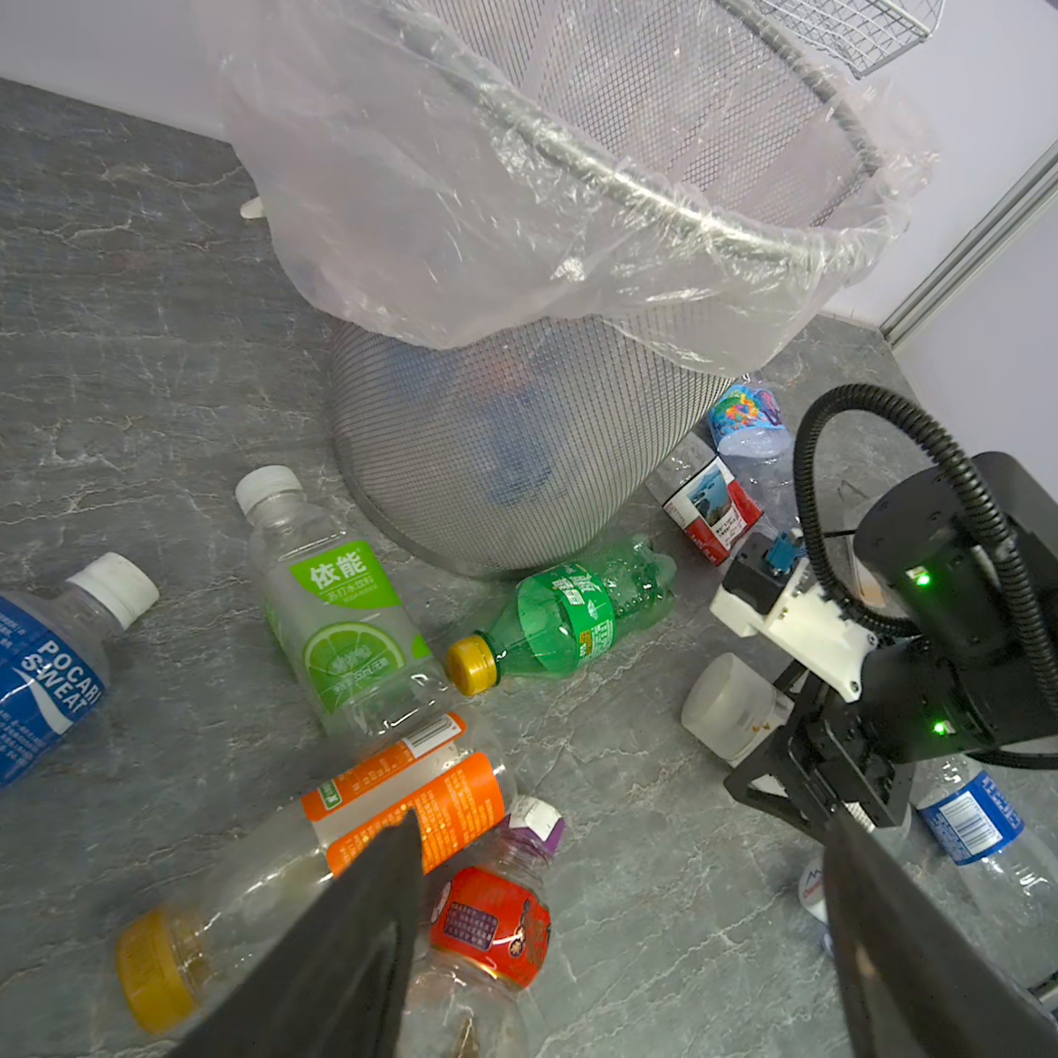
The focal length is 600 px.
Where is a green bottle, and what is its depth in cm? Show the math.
Pixel: (600, 597)
Opposite edges: (535, 575), (586, 661)
Size in pixels = √((586 - 535)² + (661 - 575)²) = 100 px
True size ≈ 5.8 cm
Depth = focal length × true size / size in pixels = 600 × 5.8 / 100 = 34.8 cm
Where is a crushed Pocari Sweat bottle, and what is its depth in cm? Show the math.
Pixel: (1012, 868)
Opposite edges: (957, 863), (1023, 821)
Size in pixels = √((1023 - 957)² + (863 - 821)²) = 78 px
True size ≈ 5.3 cm
Depth = focal length × true size / size in pixels = 600 × 5.3 / 78 = 40.8 cm
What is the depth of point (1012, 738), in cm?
24.8
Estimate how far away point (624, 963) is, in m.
0.327
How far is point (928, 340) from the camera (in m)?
0.867
